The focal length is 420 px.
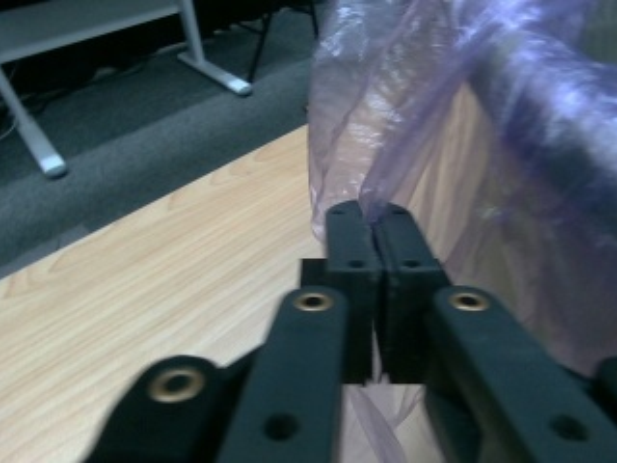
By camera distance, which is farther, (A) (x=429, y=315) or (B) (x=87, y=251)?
(B) (x=87, y=251)

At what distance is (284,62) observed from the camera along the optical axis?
77.81 inches

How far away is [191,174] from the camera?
1414 millimetres

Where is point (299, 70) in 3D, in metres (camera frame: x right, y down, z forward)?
(-0.038, -0.738, 1.914)

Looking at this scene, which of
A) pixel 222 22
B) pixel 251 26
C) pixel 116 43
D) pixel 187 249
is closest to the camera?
pixel 187 249

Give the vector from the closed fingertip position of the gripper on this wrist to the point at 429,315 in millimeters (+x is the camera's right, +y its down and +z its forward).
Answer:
(5, 9, -37)

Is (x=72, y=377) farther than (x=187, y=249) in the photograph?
No

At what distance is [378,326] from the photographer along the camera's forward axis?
0.09 metres

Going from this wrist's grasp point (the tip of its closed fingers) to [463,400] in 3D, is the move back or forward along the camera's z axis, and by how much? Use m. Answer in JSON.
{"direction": "back", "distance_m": 0.048}

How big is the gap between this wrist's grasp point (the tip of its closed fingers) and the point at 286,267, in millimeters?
186

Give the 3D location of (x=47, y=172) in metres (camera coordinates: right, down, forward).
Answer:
(-0.850, -0.192, 1.396)

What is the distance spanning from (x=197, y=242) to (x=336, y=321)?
26.1 cm

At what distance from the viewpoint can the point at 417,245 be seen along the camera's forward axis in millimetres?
87

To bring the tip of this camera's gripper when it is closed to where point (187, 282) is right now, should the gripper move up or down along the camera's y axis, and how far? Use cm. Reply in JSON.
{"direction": "down", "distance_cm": 2.8}

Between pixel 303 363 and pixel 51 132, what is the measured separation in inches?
73.24

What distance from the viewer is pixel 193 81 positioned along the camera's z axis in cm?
185.8

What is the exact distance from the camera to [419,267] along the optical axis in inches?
3.18

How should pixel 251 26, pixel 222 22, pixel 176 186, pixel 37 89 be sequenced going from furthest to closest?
pixel 251 26 > pixel 222 22 > pixel 37 89 > pixel 176 186

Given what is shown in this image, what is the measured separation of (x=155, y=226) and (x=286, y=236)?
10.2 centimetres

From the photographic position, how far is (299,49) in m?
2.08

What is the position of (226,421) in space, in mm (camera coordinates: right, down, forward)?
(-11, 26, 58)

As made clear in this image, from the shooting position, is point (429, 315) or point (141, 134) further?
point (141, 134)

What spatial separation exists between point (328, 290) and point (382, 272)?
1.4 cm

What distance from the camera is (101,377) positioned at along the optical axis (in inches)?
9.56

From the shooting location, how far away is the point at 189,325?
0.868ft

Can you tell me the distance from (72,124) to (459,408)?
6.150 feet

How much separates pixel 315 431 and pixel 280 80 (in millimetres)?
1942
